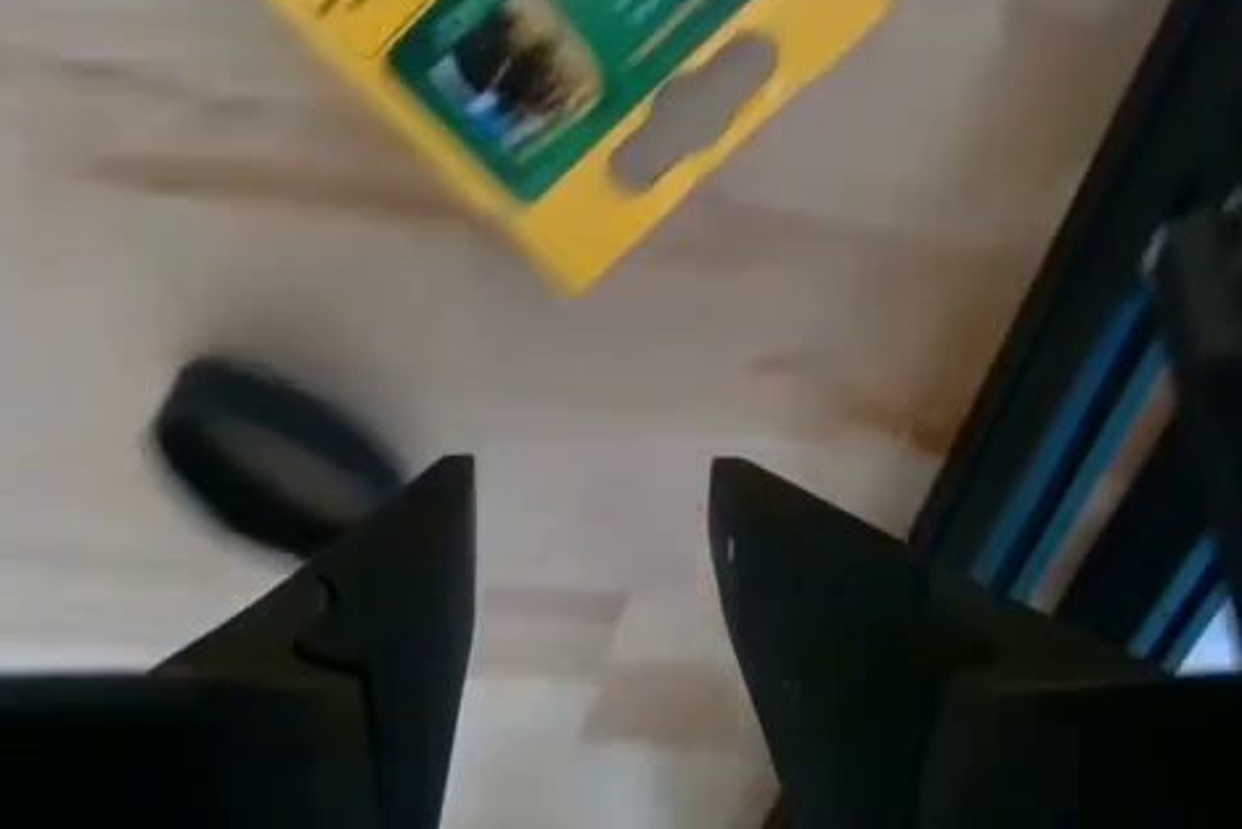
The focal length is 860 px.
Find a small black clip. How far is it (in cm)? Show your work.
Pixel: (268, 448)
Opposite edges: (230, 529), (311, 393)
Size in pixels = √((311 - 230)² + (529 - 393)²) = 158 px
Actual size ≈ 3.0 cm
Distance = focal length · actual size / size in pixels = 860 · 3.0 / 158 = 16.3 cm
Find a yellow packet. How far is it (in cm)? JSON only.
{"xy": [525, 38], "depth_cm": 13.2}
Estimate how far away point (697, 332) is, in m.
0.171
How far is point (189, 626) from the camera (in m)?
0.181
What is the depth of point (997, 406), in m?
0.182
